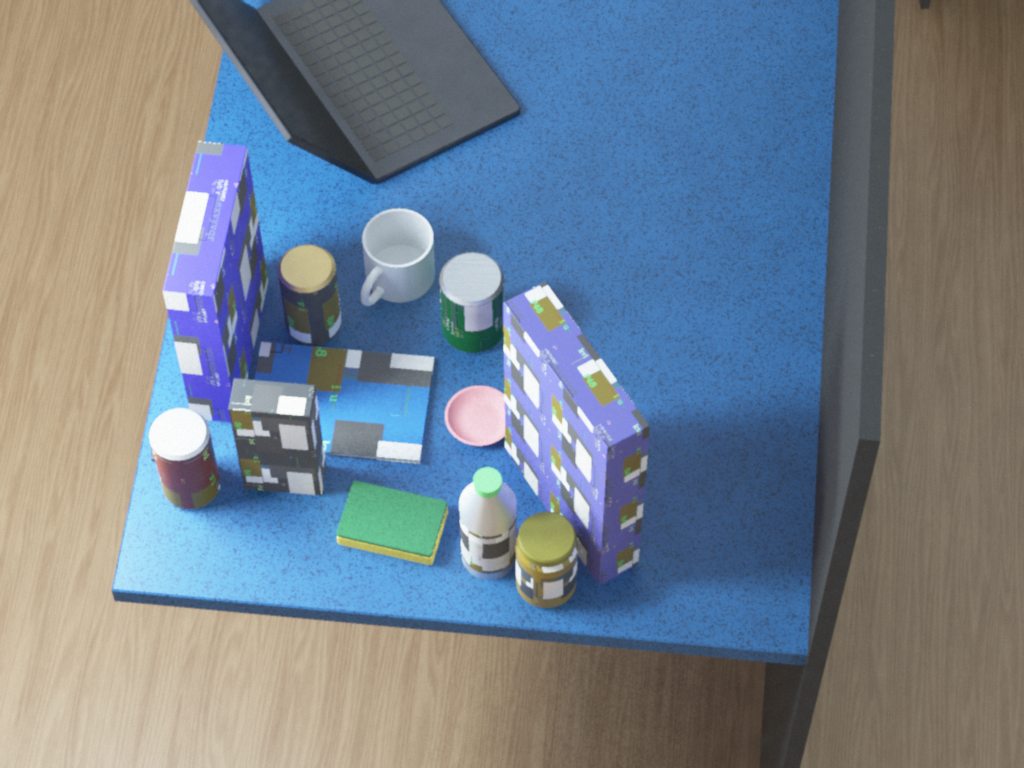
Judging from the image, how far is pixel (x=349, y=543) from the can at (x=185, y=458) in m?
Somewhere around 0.21 meters.
Which is nearest the camera out of the jar at (x=546, y=559) and pixel (x=251, y=150)?
I'd say the jar at (x=546, y=559).
Let me know whether the sponge at (x=392, y=522) is farther from the camera than 7 meters. (Y/N)
N
